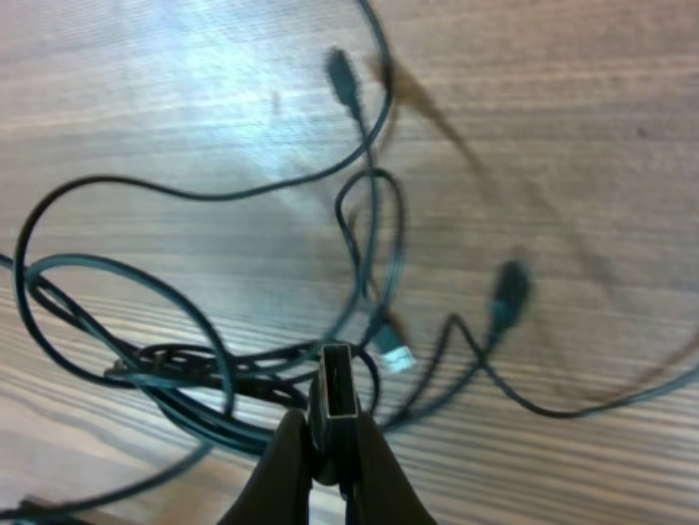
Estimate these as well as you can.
### How far is it from the spot at (440, 276) over to the spot at (299, 285) in m? Number only.
0.083

### please estimate depth for the spot at (31, 96)
(Unit: m) Number only.
0.313

### Work out which of the spot at (273, 292) and the spot at (440, 276) is closer to the camera.
spot at (440, 276)

### Is the spot at (85, 397) at less than 0.3 meters from the camera?
Nope.

### For the log: distance between the spot at (85, 397) and the spot at (350, 423) in m? Number only.
0.382

### Depth check: which is nearer the camera, the spot at (334, 455) or the spot at (299, 285)?
spot at (334, 455)

### Find the distance between the spot at (350, 423) and the camera. (Unit: m) Number only.
0.080

